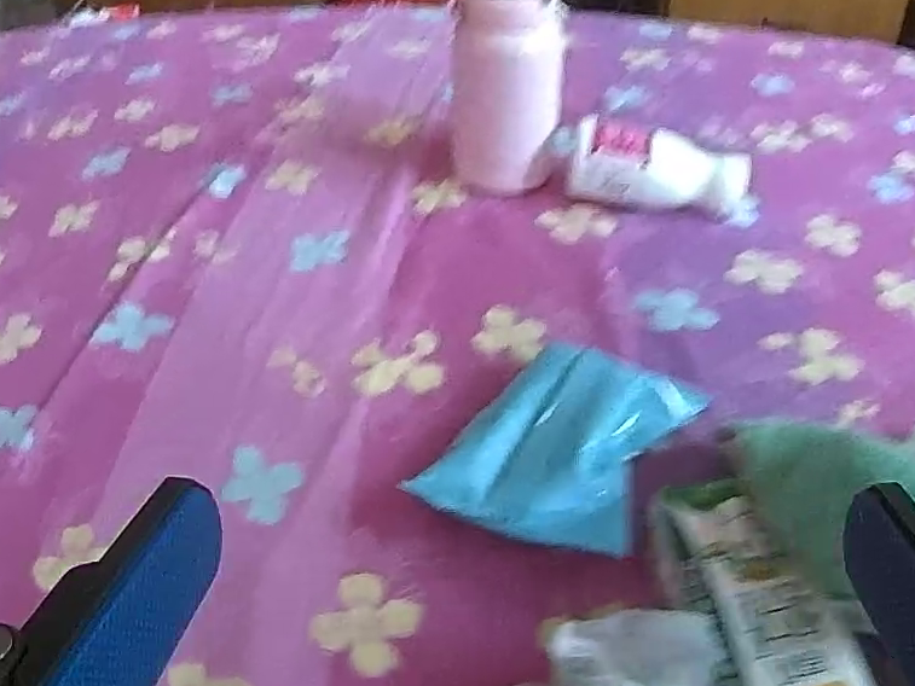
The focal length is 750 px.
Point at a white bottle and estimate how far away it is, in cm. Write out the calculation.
Position in the image: (626, 166)
Endpoints: (571, 155), (750, 183)
Apparent span = sqrt((750 - 571)^2 + (183 - 155)^2) = 181 px
Real span ≈ 11.3 cm
Distance from the camera = focal length * real span / apparent span = 750 * 11.3 / 181 = 46.8 cm
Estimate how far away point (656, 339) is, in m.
0.375
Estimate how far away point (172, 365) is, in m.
0.343
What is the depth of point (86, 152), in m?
0.508
